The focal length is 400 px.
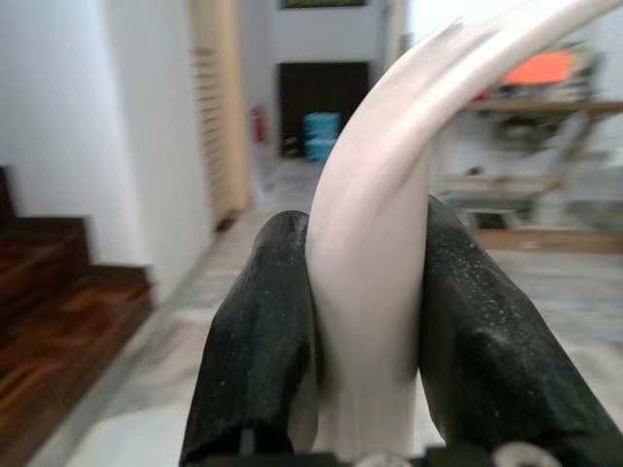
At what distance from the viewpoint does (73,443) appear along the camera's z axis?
86.0cm

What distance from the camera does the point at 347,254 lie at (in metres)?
0.06

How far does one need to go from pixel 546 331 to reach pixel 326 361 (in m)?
0.04

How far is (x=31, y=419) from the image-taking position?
0.79 metres

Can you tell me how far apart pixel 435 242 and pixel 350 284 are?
1.8cm

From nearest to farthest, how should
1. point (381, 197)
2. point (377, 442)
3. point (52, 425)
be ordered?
point (381, 197) → point (377, 442) → point (52, 425)

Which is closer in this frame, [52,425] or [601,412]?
[601,412]

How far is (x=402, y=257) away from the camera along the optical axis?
6.1 cm

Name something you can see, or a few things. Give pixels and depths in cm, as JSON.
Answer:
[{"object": "curved handle", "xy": [375, 243], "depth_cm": 6.0}]

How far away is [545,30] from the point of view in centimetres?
7.8

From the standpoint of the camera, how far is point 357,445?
80mm

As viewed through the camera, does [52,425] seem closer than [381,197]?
No

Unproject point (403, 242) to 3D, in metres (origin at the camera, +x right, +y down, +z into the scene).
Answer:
(0.014, 0.003, 0.061)

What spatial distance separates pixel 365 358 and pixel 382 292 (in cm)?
1.4

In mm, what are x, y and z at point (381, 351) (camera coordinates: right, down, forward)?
(11, 23, 68)

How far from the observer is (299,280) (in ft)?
0.21

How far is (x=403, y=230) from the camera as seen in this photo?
0.197 ft

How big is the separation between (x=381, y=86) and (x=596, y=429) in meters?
0.07
